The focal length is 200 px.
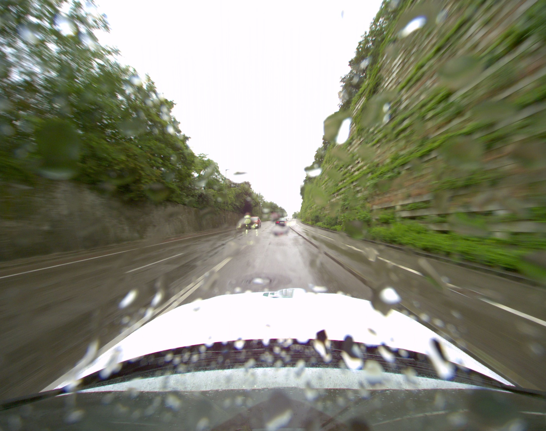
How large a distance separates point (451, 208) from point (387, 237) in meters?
2.62

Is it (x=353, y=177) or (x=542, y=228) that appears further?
(x=353, y=177)

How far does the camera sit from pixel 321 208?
26481mm

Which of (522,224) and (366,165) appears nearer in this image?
(522,224)

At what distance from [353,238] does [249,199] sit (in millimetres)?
27334

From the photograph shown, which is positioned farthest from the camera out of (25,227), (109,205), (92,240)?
(109,205)

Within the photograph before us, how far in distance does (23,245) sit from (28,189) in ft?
6.97

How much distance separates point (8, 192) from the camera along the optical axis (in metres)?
7.13

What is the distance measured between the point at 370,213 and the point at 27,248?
53.2 ft

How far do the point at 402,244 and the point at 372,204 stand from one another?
5.03 m

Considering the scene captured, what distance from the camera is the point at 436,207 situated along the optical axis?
773 cm

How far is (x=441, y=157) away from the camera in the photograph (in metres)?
8.09

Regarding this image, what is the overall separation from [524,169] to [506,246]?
1.96 meters

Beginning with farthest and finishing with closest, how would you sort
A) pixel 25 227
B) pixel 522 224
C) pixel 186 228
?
1. pixel 186 228
2. pixel 25 227
3. pixel 522 224

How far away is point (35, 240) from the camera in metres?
7.50

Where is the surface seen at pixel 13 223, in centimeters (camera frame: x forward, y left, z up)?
(707, 910, -30)

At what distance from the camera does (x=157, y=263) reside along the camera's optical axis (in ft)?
23.2

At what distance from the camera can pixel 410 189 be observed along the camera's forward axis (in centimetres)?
947

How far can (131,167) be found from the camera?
11.5m

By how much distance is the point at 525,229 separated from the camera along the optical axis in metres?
4.93

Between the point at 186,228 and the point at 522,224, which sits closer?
the point at 522,224

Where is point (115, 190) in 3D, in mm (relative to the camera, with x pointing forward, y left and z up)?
(11509, 9081, 1307)

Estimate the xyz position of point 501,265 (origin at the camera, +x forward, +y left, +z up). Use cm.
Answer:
(461, -507, -115)
